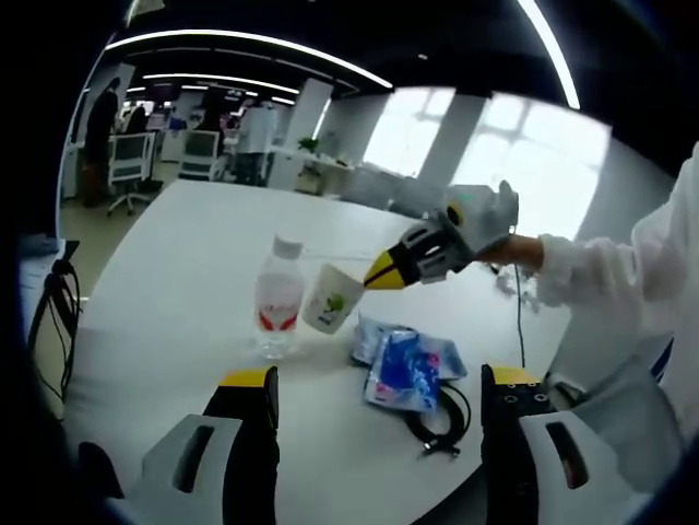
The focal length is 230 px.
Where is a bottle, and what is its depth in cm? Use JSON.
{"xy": [280, 281], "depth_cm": 23.2}
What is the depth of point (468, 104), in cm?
256.8
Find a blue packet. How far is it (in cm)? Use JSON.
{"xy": [404, 374], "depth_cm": 31.1}
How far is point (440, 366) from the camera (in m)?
0.381
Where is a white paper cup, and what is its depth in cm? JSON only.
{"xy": [335, 295], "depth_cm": 28.1}
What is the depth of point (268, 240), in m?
0.568
